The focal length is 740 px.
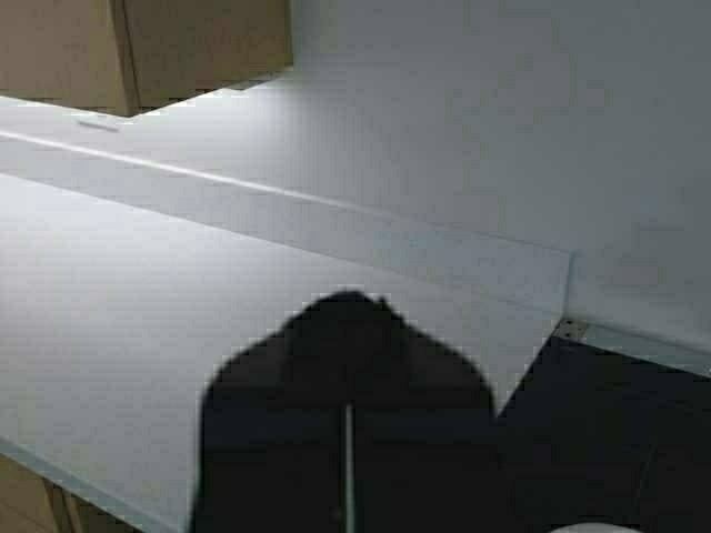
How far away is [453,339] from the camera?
105.1 cm

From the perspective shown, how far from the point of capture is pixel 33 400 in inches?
37.57
